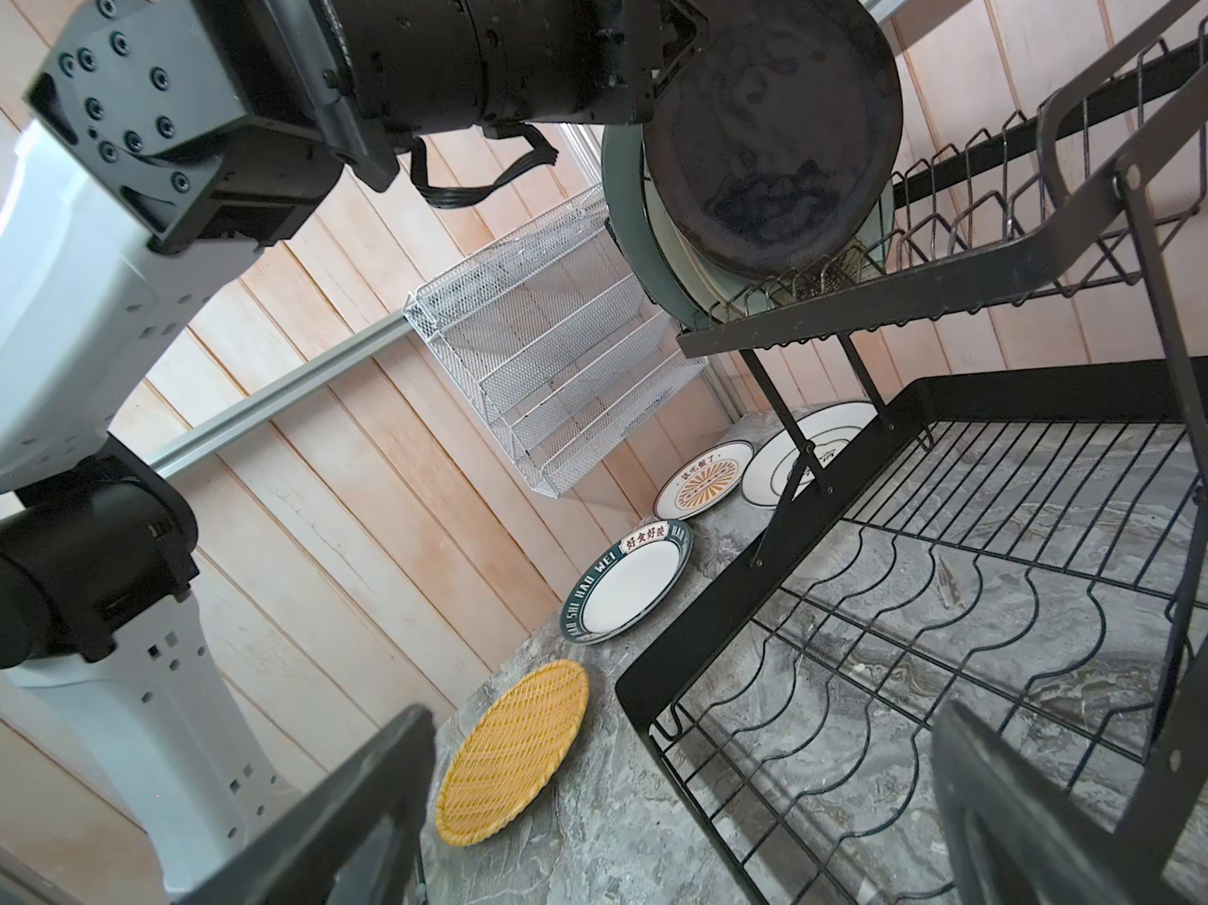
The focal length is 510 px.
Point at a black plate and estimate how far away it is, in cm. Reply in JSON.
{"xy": [773, 131], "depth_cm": 32.9}
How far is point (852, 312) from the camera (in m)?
0.234
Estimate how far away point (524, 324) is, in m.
0.754
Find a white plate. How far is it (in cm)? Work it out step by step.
Pixel: (708, 479)
Opposite edges: (659, 517), (751, 444)
Size in pixels = √((751 − 659)² + (517 − 444)²) = 117 px
Actual size ≈ 17.8 cm
Distance = focal length × actual size / size in pixels = 510 × 17.8 / 117 = 77.6 cm
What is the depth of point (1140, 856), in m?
0.060
